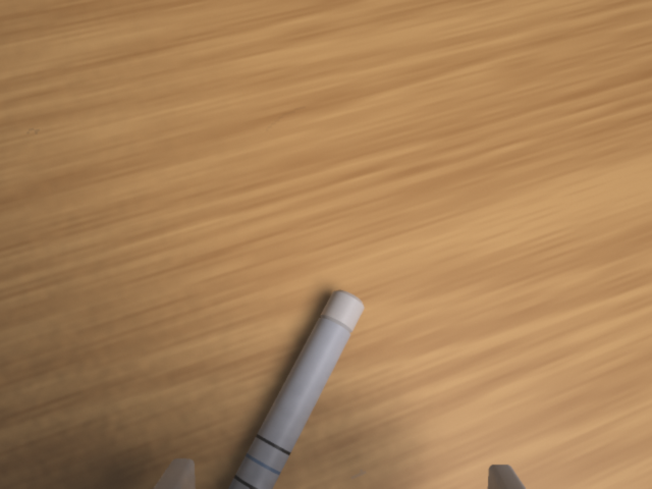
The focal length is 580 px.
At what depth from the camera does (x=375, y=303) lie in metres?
0.170

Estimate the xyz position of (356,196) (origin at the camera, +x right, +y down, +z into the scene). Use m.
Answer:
(0.009, -0.015, 0.179)

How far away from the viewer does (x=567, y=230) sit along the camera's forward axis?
187mm

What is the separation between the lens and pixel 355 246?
6.86 inches

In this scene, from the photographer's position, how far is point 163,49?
0.598 ft

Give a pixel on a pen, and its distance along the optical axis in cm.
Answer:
(299,393), 15.0 cm

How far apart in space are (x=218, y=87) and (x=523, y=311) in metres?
0.117

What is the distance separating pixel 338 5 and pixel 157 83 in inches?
2.64

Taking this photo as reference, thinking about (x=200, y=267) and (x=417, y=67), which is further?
(x=417, y=67)

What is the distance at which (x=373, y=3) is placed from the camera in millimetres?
199

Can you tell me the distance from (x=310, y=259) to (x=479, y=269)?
52mm

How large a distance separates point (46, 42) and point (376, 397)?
0.146 meters

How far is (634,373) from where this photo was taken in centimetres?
17.7

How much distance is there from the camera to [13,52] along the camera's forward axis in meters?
0.174

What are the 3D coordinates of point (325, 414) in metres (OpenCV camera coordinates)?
(0.000, 0.047, 0.159)

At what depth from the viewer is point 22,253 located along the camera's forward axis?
15.9cm

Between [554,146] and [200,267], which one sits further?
[554,146]
